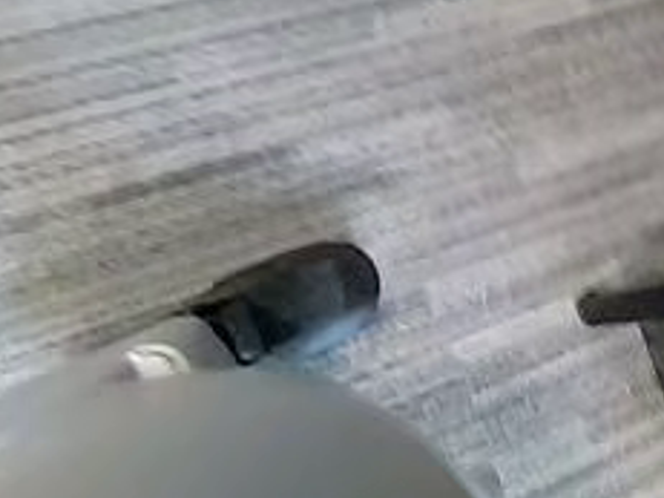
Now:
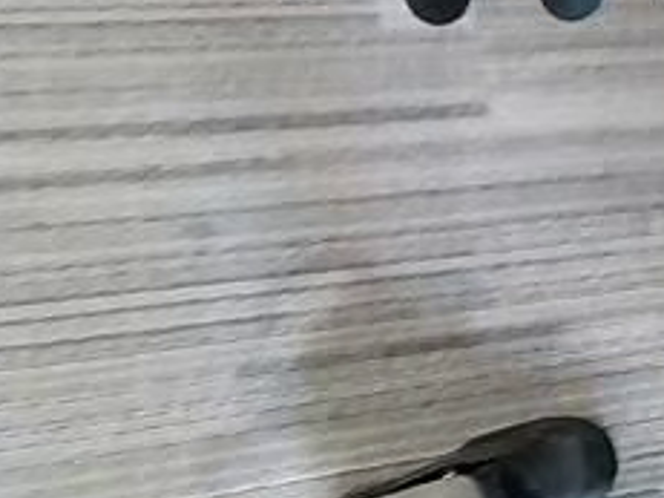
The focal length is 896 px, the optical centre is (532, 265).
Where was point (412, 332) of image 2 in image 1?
[122, 176]
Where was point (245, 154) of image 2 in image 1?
out of view
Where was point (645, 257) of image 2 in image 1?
[369, 57]
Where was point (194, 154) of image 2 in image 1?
out of view
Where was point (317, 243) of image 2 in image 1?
out of view
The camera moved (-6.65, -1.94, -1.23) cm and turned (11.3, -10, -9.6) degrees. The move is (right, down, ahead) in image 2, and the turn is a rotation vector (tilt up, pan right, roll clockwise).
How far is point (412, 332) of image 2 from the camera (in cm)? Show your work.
In image 1: (122, 176)
Lens distortion: small
With the camera's turn undone = (122, 176) rotated by (-11.3, 10, 9.6) degrees = (305, 303)
Parallax in x = 305 - 412 = -107 px
Pixels from centre = 305 - 532 = -227 px
Depth = (focal length * move right - pixels from centre * move ahead) / parallax = (896 * (-6.65) - (-227) * (-1.23)) / (-107) = (-5958.4 - 279.21) / (-107) = -6237.61 / (-107) = 58.3 cm
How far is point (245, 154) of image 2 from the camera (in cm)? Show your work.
In image 1: out of view, so can't triangulate
Estimated depth ~ 58.0 cm
